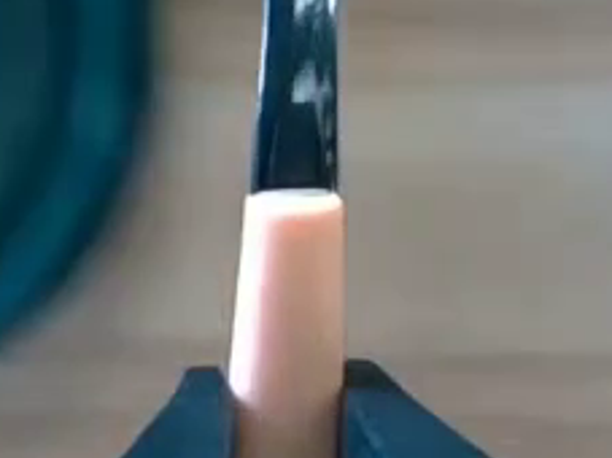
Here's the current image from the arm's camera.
Q: Compute the depth of the point at (x=146, y=262) in camera coordinates.
A: 17.4 cm
Q: Estimate how far from the lens the orange-handled fork near (x=289, y=230) is.
A: 9.3 cm
Q: The point at (x=440, y=111) is how far from the camera?
A: 16.8 cm
Q: How far is the point at (x=411, y=4) beyond the point at (x=392, y=451) as seen from the camera?
A: 8.3 cm
